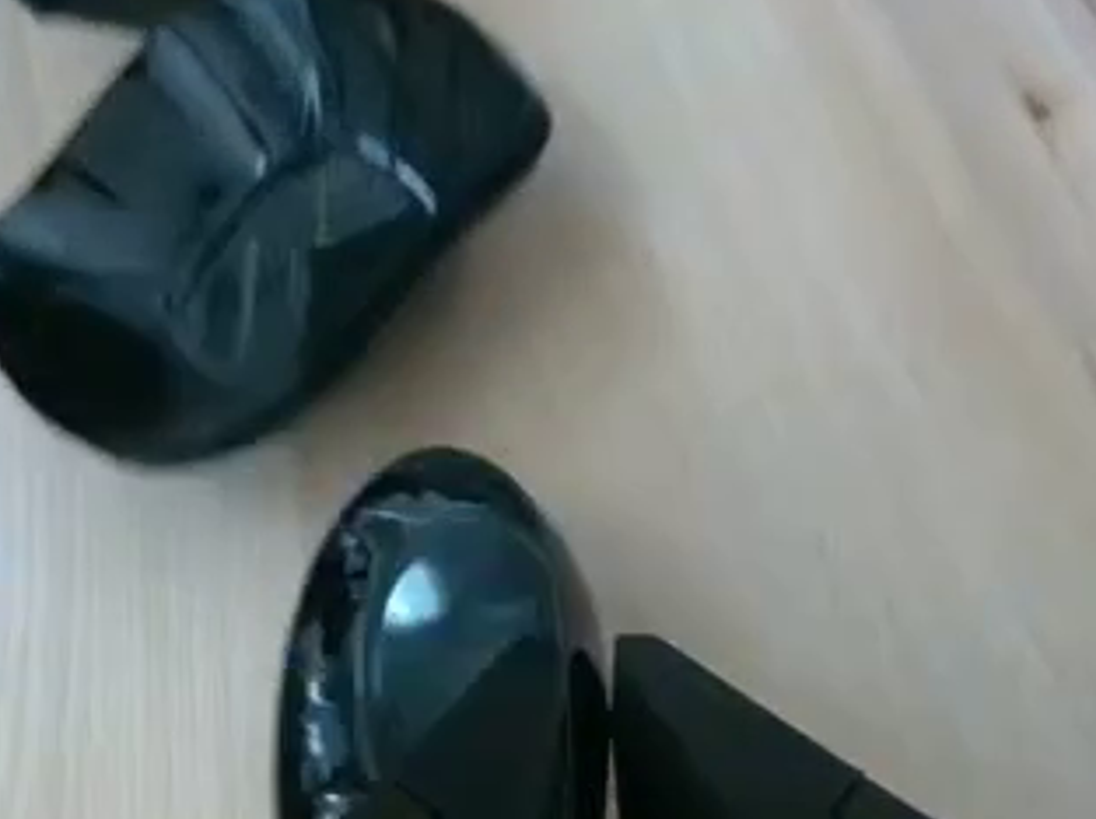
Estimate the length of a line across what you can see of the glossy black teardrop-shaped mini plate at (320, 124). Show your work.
Physical size: about 8.5 cm
Edge pixels: (54, 418), (432, 0)
Size in pixels = sqrt((432 - 54)^2 + (418 - 0)^2) = 564 px
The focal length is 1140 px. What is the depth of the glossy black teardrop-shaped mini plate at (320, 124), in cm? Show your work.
Depth = focal length * physical size / size in pixels = 1140 * 8.5 / 564 = 17.2 cm
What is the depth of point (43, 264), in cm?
18.1
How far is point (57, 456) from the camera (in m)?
0.22
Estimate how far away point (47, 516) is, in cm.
21.0
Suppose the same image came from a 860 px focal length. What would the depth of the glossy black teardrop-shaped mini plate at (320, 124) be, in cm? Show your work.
Depth = focal length * physical size / size in pixels = 860 * 8.5 / 564 = 13.0 cm
